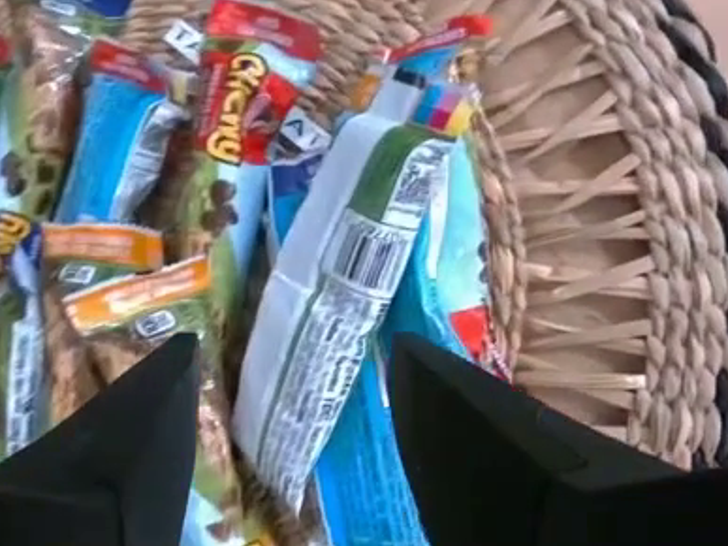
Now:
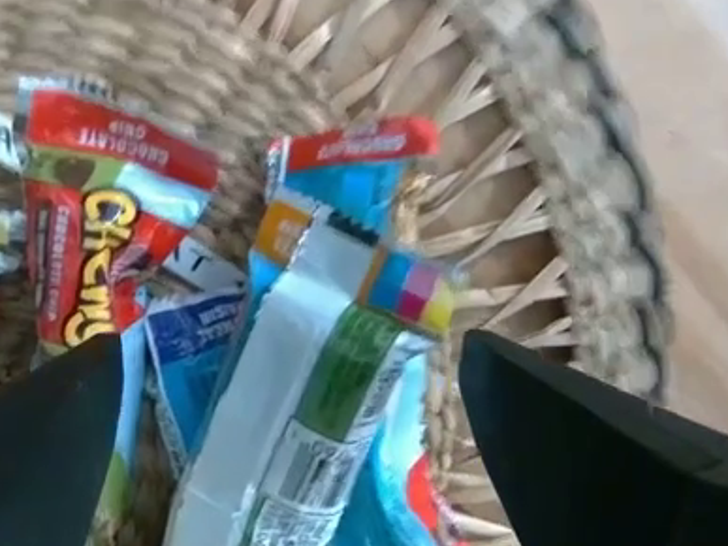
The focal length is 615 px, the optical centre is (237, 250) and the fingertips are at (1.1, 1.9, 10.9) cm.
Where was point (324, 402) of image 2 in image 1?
[368, 188]
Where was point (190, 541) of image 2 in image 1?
[271, 311]
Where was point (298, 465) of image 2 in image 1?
[347, 244]
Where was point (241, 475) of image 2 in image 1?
[309, 257]
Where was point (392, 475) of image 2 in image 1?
[436, 293]
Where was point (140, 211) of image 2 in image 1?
[268, 71]
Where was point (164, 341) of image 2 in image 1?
[278, 184]
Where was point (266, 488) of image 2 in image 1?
[324, 266]
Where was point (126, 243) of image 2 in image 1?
[256, 92]
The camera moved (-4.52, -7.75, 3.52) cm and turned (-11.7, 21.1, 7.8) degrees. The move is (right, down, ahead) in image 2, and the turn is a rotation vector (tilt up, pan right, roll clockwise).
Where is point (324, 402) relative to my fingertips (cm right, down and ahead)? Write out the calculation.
In image 1: (368, 188)
Lens distortion: small
With the camera's turn undone = (368, 188) rotated by (11.7, -21.1, -7.8) degrees = (120, 54)
Shift in y = 54 - 402 = -348 px
Pixels from centre = 54 - 250 = -196 px
Depth = (focal length * move down - pixels from centre * move ahead) / shift = (615 * (-7.75) - (-196) * 3.52) / (-348) = (-4766.25 - (-689.92)) / (-348) = -4076.33 / (-348) = 11.7 cm
Right of the camera = (x - centre x) * depth / focal length = (324 - 237) * 11.7 / 615 = 1.7 cm
Down from the camera = (y - centre y) * depth / focal length = (402 - 250) * 11.7 / 615 = 2.9 cm
From the fingertips = (right, down, depth) - fingertips = (1.7, 2.9, 11.7) - (1.1, 1.9, 10.9) = (0.6, 1.0, 0.8) cm
Would closing now pinch that exact spot? maybe
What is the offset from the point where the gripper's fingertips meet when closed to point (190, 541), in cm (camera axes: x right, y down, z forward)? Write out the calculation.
In image 1: (271, 311)
Lens distortion: small
With the camera's turn undone = (271, 311) rotated by (11.7, -21.1, -7.8) degrees = (37, 195)
Shift in y = 195 - 541 = -346 px
Pixels from centre = 195 - 250 = -55 px
Depth = (focal length * move down - pixels from centre * move ahead) / shift = (615 * (-7.75) - (-55) * 3.52) / (-346) = (-4766.25 - (-193.6)) / (-346) = -4572.65 / (-346) = 13.2 cm
Right of the camera = (x - centre x) * depth / focal length = (190 - 237) * 13.2 / 615 = -1.0 cm
Down from the camera = (y - centre y) * depth / focal length = (541 - 250) * 13.2 / 615 = 6.2 cm
From the fingertips = (right, down, depth) - fingertips = (-1.0, 6.2, 13.2) - (1.1, 1.9, 10.9) = (-2.1, 4.3, 2.3) cm
Would closing now pinch that exact spot? no
